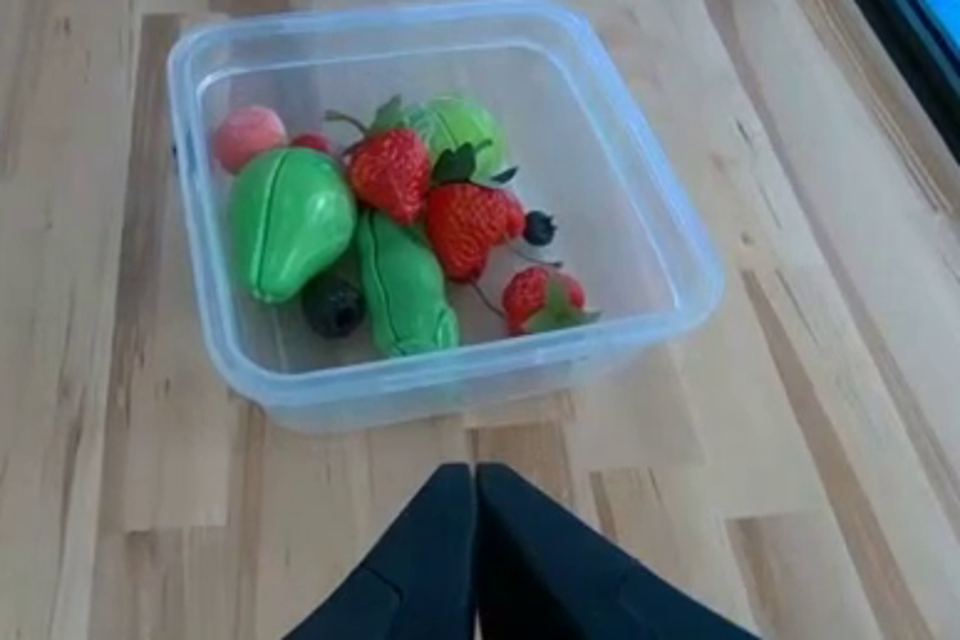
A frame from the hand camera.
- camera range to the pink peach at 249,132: 12.7 inches
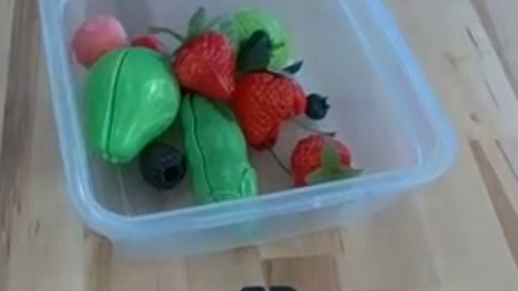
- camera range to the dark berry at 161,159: 12.4 inches
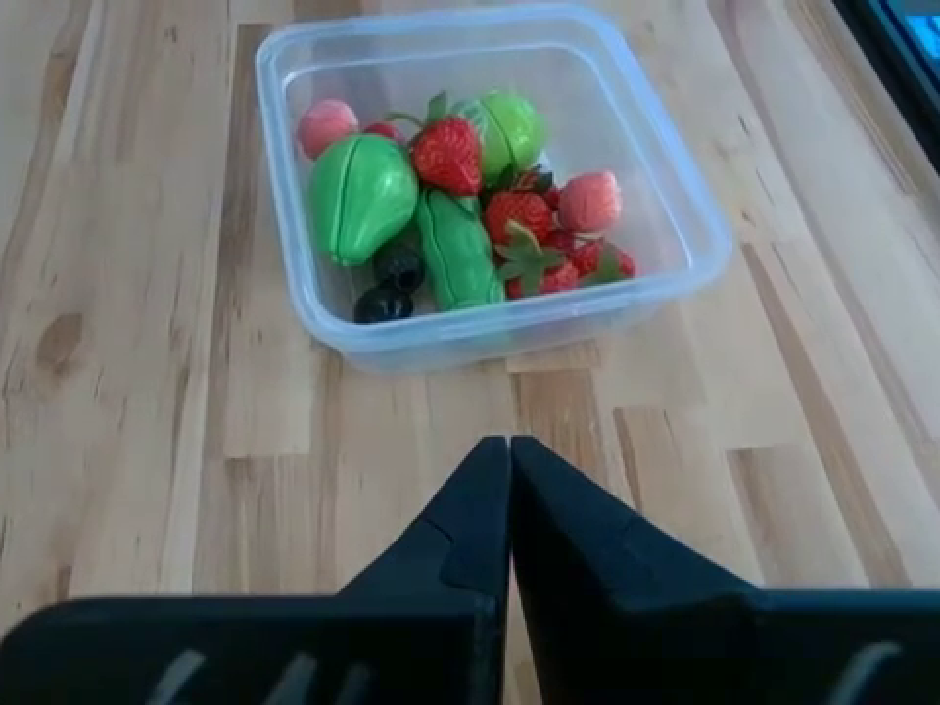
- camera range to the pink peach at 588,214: 11.5 inches
